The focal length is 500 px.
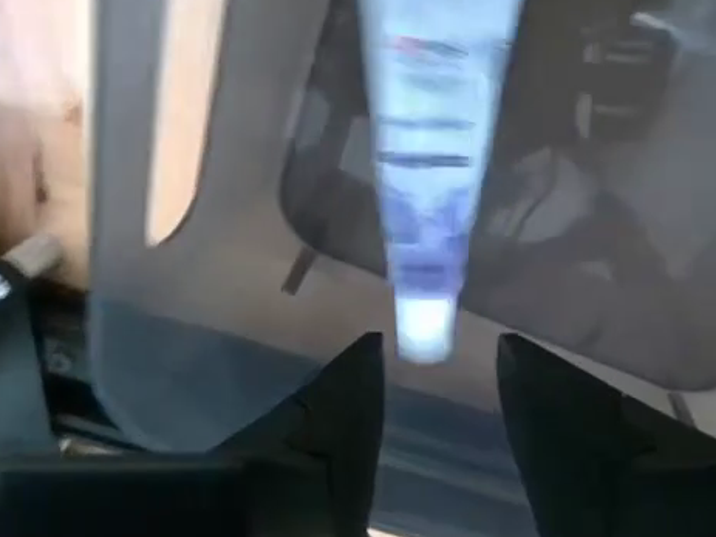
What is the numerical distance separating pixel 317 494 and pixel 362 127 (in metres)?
0.112

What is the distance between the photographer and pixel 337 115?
0.146 meters

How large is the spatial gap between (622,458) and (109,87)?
162 millimetres

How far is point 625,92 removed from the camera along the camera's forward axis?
5.01 inches

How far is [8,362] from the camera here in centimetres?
19.9

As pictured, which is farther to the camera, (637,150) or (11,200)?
(11,200)

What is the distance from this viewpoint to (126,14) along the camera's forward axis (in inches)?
5.56

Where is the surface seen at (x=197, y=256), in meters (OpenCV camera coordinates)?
(-0.057, -0.004, 0.185)

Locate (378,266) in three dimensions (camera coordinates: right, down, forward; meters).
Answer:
(0.007, -0.001, 0.173)

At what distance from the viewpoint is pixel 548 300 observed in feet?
0.553

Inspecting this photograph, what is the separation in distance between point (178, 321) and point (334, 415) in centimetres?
15.1

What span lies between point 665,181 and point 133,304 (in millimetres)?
194

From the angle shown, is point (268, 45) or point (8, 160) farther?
point (8, 160)

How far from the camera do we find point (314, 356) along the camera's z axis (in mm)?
203

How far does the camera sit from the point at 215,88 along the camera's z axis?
5.84 inches

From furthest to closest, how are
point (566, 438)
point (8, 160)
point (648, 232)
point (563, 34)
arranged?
point (8, 160), point (648, 232), point (563, 34), point (566, 438)

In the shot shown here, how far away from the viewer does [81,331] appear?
0.634 feet
